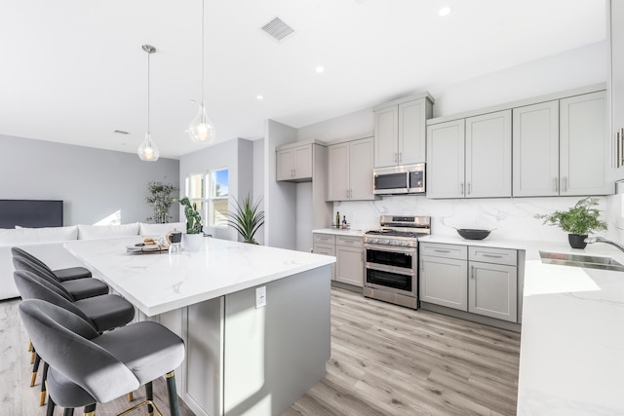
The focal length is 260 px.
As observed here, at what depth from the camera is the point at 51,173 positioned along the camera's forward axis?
6.27m

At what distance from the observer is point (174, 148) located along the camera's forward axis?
7.04 m

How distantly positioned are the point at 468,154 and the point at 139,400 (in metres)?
3.84

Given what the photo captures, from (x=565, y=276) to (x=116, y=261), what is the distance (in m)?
2.76

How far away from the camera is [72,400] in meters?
0.96

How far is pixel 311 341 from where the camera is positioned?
1822mm

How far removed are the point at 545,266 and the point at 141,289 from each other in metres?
2.28

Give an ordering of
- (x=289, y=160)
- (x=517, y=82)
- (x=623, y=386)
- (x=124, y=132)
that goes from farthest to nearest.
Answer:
(x=124, y=132) → (x=289, y=160) → (x=517, y=82) → (x=623, y=386)

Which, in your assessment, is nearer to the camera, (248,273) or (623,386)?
(623,386)

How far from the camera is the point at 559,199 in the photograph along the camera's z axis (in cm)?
276

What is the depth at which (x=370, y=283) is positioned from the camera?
3557 mm

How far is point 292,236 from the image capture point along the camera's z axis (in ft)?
16.9

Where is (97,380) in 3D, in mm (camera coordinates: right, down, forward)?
(-731, 587, 873)

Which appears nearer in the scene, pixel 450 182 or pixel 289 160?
pixel 450 182

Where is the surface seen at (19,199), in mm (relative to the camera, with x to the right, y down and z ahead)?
(-6716, -201, 5887)

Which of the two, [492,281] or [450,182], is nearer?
[492,281]

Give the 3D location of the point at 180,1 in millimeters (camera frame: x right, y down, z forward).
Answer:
(-1043, -1644, 2043)

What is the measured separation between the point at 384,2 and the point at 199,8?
1514mm

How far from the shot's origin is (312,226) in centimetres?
475

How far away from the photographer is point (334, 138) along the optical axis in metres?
4.65

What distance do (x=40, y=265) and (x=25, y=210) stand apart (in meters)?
5.98

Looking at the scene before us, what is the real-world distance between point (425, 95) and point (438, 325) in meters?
2.81

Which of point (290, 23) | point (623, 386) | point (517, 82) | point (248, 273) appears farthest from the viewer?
point (517, 82)
